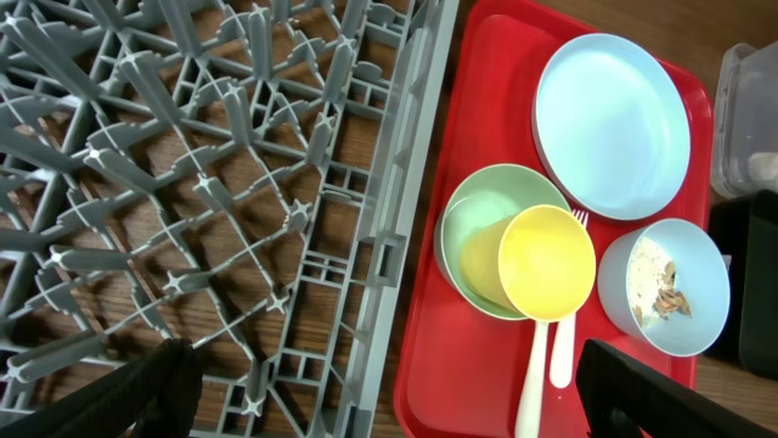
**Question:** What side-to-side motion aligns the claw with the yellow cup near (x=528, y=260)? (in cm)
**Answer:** Approximately 11.3 cm to the right.

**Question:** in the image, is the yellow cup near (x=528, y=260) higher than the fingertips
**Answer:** Yes.

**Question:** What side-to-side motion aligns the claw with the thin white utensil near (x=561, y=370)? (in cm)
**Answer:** Approximately 15.1 cm to the right.

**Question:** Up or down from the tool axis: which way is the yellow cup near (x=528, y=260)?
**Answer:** The gripper should go down.

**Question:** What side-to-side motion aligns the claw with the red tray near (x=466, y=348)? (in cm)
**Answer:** Approximately 6.5 cm to the right.

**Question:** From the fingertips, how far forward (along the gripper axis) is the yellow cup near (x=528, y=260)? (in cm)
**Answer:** The yellow cup near (x=528, y=260): 20.3 cm.

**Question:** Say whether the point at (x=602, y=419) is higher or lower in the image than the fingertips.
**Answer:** The point at (x=602, y=419) is lower in the image.

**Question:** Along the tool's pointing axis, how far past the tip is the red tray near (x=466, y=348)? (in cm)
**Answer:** Roughly 18.0 cm ahead of the tips.

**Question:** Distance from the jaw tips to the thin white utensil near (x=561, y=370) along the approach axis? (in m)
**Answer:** About 0.181 m.

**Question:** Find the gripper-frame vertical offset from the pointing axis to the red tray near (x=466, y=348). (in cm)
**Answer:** It's 17.1 cm down.

